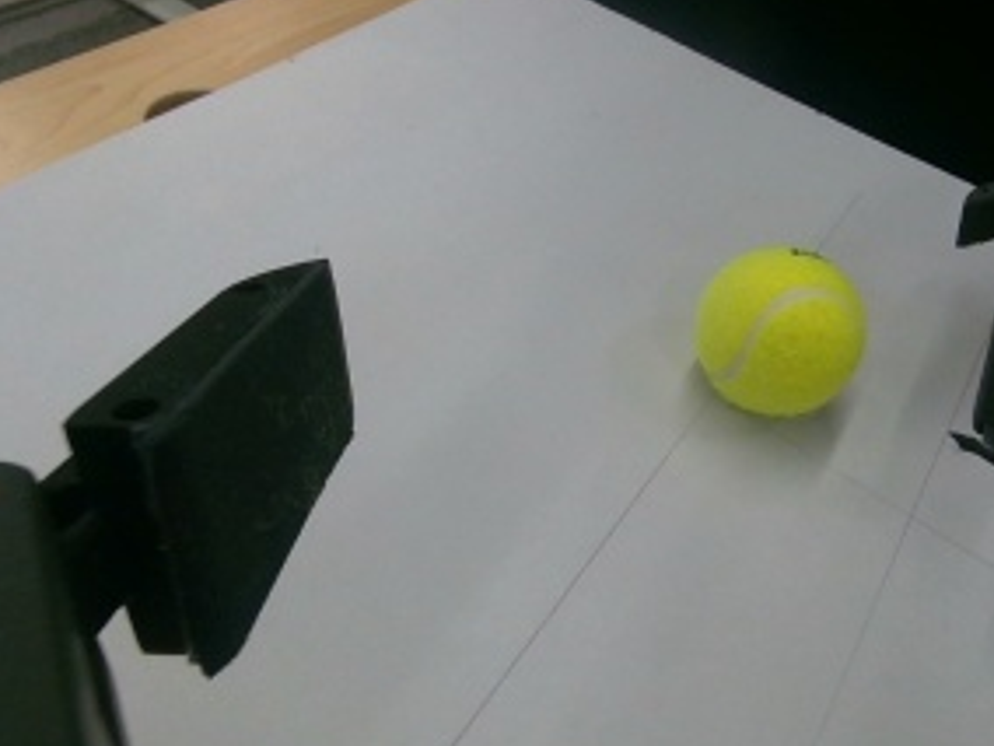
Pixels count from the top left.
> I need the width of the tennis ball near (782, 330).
2.5 inches
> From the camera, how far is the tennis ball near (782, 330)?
10.8 inches
